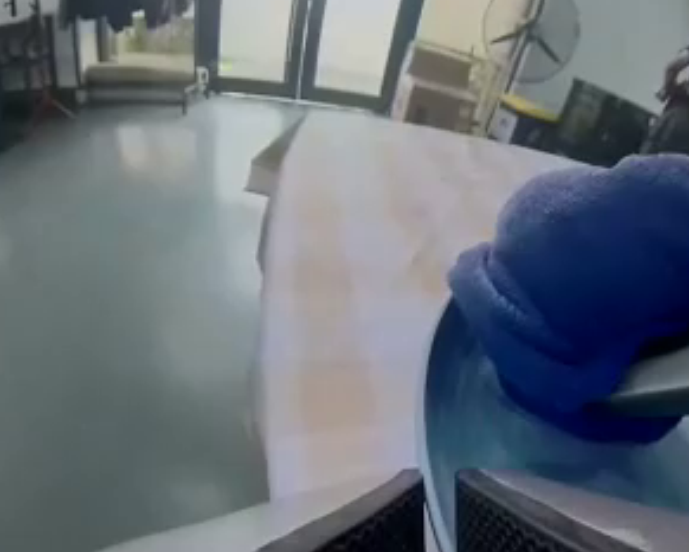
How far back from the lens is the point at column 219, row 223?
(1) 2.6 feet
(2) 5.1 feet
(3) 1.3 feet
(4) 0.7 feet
2
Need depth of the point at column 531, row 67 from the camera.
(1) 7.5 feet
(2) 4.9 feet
1
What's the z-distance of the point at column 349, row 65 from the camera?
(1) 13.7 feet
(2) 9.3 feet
2
